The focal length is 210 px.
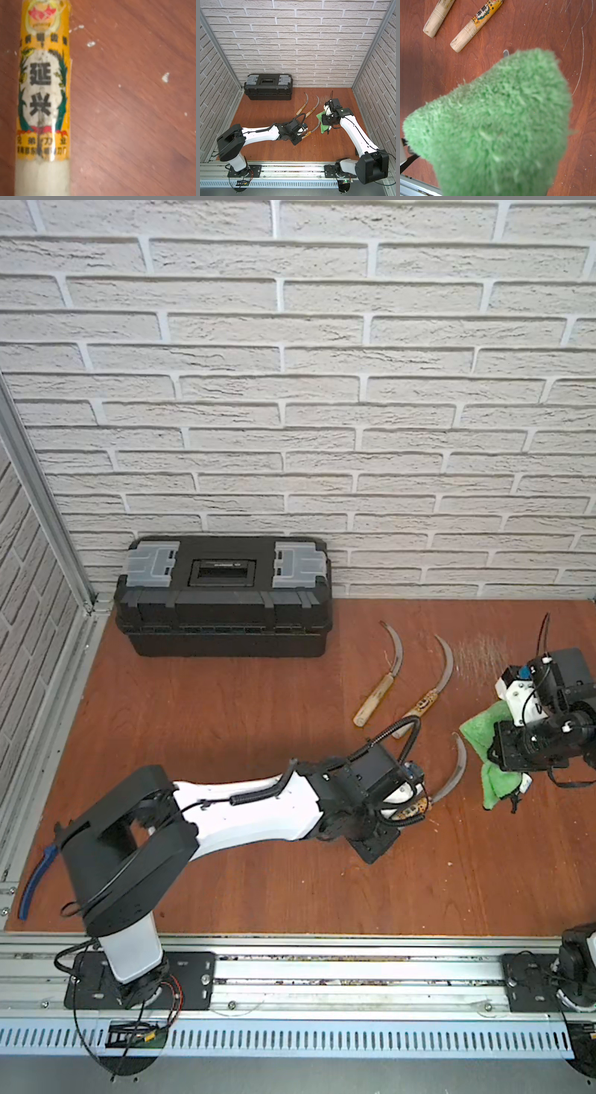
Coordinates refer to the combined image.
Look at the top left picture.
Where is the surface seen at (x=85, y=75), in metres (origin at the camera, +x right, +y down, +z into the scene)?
(-0.009, -0.013, 0.141)

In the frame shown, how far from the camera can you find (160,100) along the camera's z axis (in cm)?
16.1

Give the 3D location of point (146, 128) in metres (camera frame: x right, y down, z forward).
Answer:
(0.030, 0.019, 0.156)

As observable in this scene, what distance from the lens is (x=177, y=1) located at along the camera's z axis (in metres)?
0.169

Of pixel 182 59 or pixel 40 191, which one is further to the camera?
pixel 182 59

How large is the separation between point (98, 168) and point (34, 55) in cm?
8.7

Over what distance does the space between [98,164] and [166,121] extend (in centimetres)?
5.5

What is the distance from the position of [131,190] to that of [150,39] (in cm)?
9.6

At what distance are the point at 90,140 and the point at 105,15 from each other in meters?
0.077

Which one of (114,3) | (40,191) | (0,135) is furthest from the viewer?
(114,3)

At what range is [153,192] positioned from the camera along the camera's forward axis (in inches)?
6.17

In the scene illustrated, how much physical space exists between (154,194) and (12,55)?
0.127 metres

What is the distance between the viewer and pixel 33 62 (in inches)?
3.27

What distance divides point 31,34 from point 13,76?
4.7 cm

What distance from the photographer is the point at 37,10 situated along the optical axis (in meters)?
0.086

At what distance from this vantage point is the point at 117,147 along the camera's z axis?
0.148 metres

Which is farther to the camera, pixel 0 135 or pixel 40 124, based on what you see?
pixel 0 135

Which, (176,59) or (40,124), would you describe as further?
(176,59)

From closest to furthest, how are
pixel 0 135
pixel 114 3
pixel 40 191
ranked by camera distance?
pixel 40 191 → pixel 0 135 → pixel 114 3

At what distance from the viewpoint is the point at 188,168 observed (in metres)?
0.167

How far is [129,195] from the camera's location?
15.0 centimetres

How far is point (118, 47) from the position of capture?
15.0 centimetres

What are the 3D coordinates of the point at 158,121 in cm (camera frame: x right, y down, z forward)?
(3.8, 1.5, 16.0)
